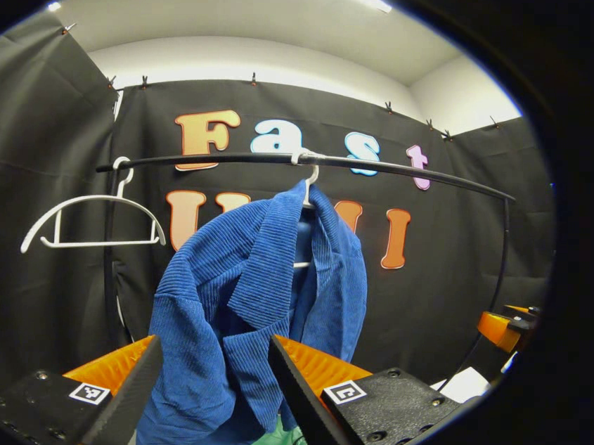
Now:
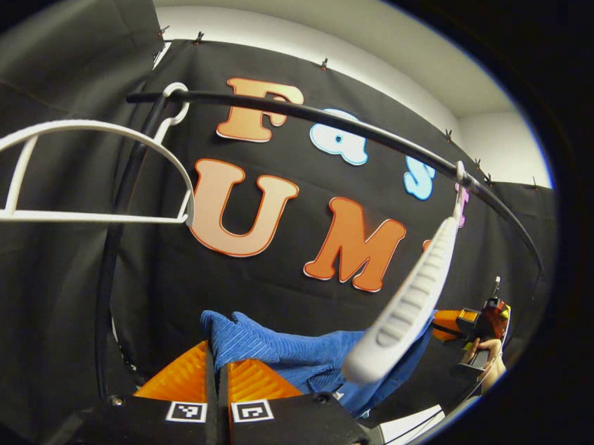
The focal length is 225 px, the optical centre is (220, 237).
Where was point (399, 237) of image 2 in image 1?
[357, 214]
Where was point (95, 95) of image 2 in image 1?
[74, 157]
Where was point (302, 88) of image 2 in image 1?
[238, 109]
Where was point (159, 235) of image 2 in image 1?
[153, 258]
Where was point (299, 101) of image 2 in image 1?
[237, 123]
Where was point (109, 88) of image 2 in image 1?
[84, 147]
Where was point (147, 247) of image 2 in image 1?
[147, 270]
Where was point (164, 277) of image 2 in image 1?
hidden
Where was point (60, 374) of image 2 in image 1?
hidden
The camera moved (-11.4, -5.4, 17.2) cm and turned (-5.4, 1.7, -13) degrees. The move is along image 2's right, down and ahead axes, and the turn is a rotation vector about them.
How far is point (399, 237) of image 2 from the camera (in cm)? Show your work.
Same point in image 1: (357, 214)
Lens distortion: too large to triangulate
Estimated depth ≈ 68.9 cm
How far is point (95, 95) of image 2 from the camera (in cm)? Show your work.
Same point in image 1: (74, 157)
Lens distortion: too large to triangulate
Estimated depth ≈ 46.8 cm
